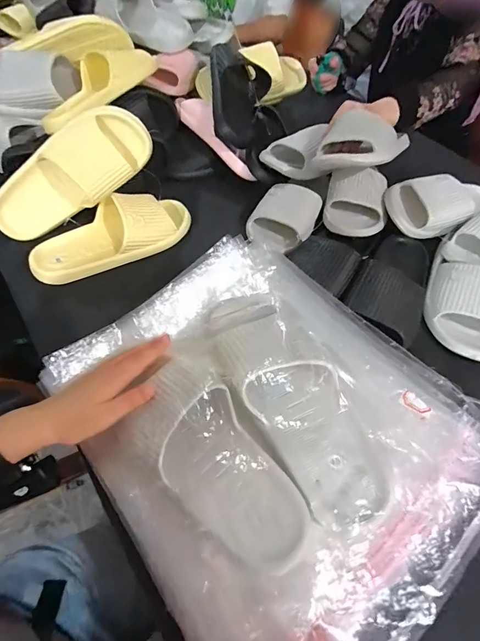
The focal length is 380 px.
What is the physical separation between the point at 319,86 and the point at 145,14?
432 millimetres

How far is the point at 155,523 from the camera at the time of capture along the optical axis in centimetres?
35.3

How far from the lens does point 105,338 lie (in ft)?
1.53

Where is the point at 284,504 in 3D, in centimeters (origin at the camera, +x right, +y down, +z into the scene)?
(4.2, 17.2, 35.4)

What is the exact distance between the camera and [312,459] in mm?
375

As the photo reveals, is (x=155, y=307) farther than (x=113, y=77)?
No

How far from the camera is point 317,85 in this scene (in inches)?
37.14

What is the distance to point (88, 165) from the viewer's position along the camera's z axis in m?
0.57

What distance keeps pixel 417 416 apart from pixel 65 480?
104.9 cm

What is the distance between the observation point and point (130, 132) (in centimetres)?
56.7

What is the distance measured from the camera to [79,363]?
453 millimetres

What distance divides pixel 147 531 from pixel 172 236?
16.99 inches

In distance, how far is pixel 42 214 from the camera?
588mm

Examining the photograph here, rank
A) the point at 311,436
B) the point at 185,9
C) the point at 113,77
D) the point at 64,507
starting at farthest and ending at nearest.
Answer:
the point at 64,507 > the point at 185,9 > the point at 113,77 > the point at 311,436

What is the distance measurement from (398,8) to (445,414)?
111.4 centimetres

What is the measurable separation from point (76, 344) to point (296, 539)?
0.32 m

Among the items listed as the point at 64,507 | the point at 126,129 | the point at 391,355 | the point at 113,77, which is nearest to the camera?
the point at 391,355

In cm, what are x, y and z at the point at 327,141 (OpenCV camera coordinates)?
(14.5, -29.6, 62.6)

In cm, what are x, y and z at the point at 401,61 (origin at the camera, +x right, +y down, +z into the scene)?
(44.3, -71.0, 104.0)

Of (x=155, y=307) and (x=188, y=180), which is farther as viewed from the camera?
(x=188, y=180)

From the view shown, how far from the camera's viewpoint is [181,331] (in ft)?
1.59
